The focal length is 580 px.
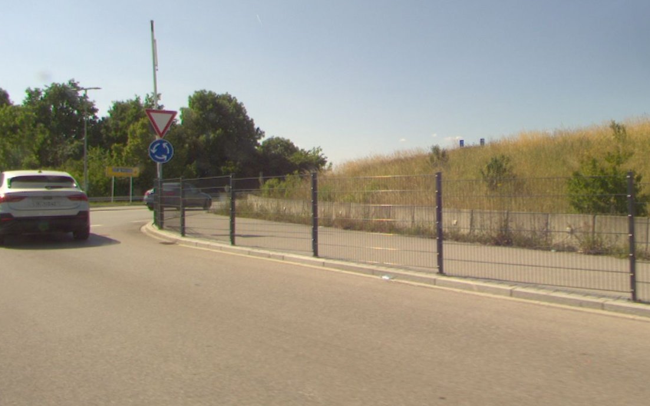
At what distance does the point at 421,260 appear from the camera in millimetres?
9745

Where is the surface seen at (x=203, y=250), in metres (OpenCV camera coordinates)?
(-2.21, 0.84, 11.27)

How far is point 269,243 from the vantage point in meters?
12.6

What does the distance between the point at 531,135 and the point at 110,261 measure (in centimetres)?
1899

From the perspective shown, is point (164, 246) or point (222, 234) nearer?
point (164, 246)

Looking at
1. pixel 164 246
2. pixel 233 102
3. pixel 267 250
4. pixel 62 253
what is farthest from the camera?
pixel 233 102

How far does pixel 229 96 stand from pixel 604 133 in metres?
63.3

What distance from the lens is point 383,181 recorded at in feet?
75.7

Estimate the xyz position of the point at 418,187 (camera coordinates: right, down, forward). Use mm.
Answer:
(3434, -532, 20931)

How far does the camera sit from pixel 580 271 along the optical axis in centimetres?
855

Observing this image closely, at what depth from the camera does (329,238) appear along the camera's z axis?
13.9m

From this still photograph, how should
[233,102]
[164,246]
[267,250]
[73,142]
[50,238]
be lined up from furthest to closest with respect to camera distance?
[233,102] → [73,142] → [50,238] → [164,246] → [267,250]

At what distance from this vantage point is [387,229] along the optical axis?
15.1 metres

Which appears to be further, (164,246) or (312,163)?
(312,163)

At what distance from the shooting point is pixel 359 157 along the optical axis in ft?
101

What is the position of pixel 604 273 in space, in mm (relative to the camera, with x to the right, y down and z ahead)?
(4236, 1035, 8390)

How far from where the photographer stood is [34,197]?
41.9 ft

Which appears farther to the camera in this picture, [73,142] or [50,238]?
[73,142]

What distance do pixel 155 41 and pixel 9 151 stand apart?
41.6m

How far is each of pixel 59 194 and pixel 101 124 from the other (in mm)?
63926

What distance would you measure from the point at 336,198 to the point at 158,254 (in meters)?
10.2

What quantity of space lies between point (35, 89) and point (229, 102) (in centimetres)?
2259

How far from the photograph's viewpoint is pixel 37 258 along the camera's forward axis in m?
10.7
